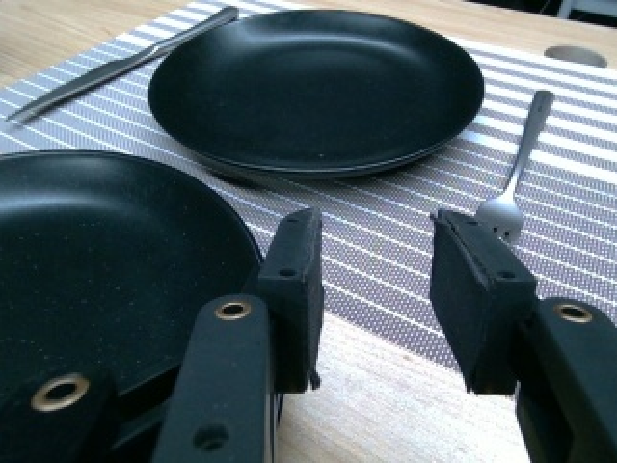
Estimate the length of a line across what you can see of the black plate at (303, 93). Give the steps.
True size ~ 20.3 cm
Edge pixels: (149, 94), (482, 94)
Apparent size = 482 - 149 = 333 px
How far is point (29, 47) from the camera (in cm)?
35.7
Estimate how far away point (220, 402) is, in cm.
5.3
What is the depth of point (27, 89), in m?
0.308
